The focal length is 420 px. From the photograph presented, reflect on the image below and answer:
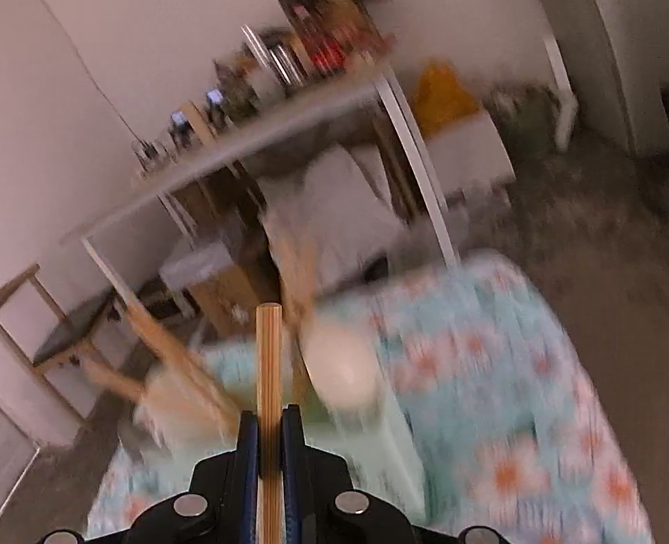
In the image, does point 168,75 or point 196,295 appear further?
point 168,75

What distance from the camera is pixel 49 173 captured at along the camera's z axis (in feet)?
5.950

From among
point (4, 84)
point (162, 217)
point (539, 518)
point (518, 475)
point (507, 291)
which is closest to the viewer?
point (539, 518)

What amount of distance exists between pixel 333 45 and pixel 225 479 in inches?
59.08

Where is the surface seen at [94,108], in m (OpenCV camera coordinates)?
(-1.445, -1.081, 2.208)

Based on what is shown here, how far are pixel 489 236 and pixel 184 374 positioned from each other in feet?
4.652

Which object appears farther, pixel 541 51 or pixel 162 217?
pixel 162 217

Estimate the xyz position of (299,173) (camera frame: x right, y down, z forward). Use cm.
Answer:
(-13.9, -42.0, 177.3)

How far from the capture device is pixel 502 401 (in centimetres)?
34.0

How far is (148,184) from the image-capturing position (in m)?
1.222

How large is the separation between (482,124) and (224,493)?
1.886 metres

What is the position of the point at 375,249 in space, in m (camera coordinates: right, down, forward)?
(0.166, -0.091, 1.680)

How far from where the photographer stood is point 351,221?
1.650 metres

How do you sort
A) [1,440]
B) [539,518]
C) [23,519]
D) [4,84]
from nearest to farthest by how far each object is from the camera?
[539,518] → [23,519] → [1,440] → [4,84]

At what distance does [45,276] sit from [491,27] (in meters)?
2.515

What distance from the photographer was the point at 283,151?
6.786 feet

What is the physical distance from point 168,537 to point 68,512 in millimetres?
1616

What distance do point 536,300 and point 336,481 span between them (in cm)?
43.2

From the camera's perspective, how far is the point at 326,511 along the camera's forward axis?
0.255ft

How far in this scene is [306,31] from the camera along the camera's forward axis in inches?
51.73

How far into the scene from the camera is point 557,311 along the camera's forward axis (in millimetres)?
1084

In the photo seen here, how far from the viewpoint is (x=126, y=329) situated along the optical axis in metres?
2.020
